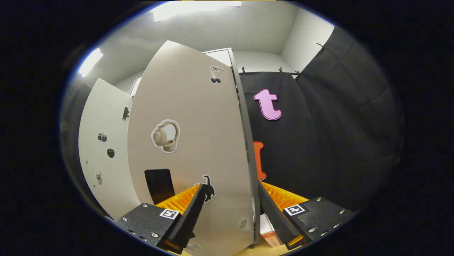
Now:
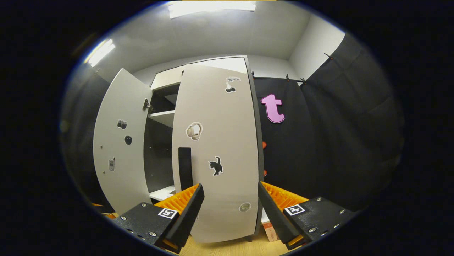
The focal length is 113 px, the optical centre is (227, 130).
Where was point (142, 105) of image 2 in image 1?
[122, 114]
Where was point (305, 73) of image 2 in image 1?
[299, 65]
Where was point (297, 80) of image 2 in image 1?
[291, 72]
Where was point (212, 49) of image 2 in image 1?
[200, 48]
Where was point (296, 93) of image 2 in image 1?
[291, 87]
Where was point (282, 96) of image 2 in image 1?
[277, 90]
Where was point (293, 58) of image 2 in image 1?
[285, 52]
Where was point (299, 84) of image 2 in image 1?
[294, 76]
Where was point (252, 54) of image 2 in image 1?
[242, 50]
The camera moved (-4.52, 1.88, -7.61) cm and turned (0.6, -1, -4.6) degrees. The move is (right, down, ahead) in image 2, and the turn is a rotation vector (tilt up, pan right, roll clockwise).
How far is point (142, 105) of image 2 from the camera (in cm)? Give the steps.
In image 1: (122, 114)
Lens distortion: too large to triangulate
Depth by eye ≈ 40.6 cm
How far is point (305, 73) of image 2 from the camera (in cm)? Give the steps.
In image 1: (299, 65)
Lens distortion: too large to triangulate
Depth by eye ≈ 130.5 cm
